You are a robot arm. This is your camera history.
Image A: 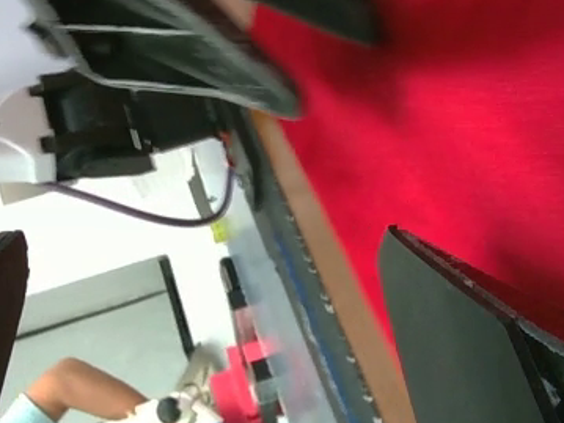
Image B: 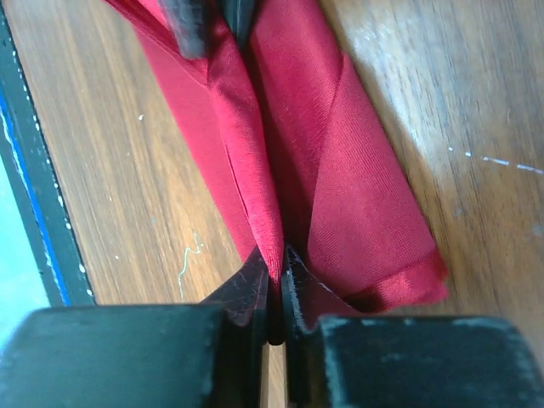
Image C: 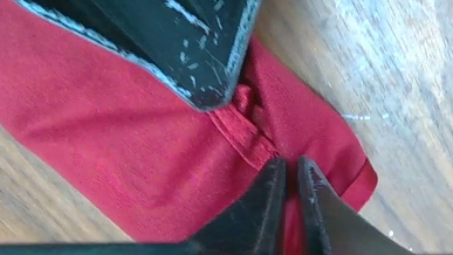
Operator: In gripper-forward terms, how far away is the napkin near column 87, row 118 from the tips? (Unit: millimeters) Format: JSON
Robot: {"result_mm": 19}
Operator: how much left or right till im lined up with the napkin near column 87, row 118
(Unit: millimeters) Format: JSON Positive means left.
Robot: {"left_mm": 71}
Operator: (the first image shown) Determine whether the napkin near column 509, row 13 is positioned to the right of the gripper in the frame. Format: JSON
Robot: {"result": true}
